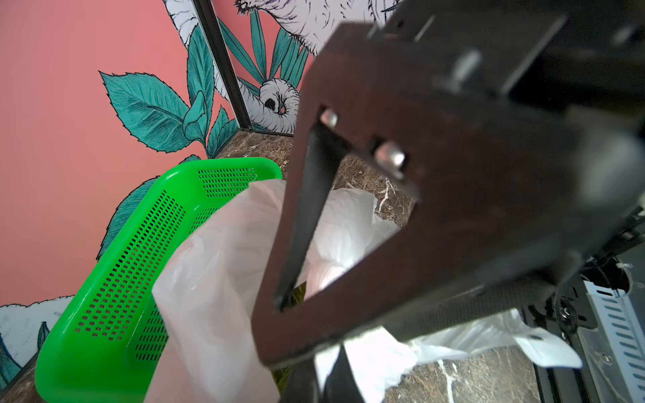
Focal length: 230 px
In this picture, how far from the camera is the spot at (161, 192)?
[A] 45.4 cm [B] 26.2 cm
[A] 45.4 cm
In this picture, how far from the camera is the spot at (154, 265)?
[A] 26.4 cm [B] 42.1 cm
[B] 42.1 cm
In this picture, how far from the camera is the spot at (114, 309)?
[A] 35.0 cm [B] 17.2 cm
[A] 35.0 cm
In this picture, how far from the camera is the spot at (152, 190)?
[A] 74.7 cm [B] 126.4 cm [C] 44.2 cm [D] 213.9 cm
[C] 44.2 cm
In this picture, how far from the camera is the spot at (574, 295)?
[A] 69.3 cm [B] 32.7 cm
[B] 32.7 cm
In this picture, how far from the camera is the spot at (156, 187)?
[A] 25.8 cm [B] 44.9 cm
[B] 44.9 cm
